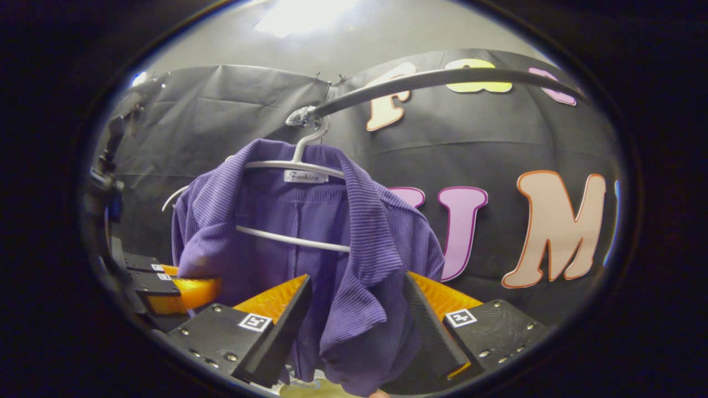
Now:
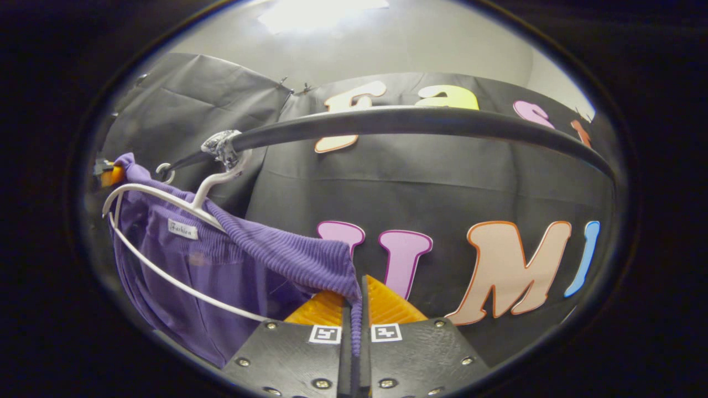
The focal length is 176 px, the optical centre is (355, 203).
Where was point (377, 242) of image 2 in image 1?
[437, 200]
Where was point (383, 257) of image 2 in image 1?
[443, 216]
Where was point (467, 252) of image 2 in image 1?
[519, 206]
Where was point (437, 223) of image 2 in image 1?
[488, 178]
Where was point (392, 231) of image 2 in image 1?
[450, 188]
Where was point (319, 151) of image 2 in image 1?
[371, 129]
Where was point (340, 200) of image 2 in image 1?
[399, 168]
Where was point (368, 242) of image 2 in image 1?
[428, 202]
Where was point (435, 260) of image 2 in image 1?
[491, 214]
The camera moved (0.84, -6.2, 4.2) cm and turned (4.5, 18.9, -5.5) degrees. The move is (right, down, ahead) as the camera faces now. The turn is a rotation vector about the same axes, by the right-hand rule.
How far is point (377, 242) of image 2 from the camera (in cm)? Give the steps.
Match in image 1: (437, 200)
Lens distortion: too large to triangulate
Depth by eye ≈ 39.8 cm
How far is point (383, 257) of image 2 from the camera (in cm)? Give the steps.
Match in image 1: (443, 216)
Lens distortion: too large to triangulate
Depth by eye ≈ 38.2 cm
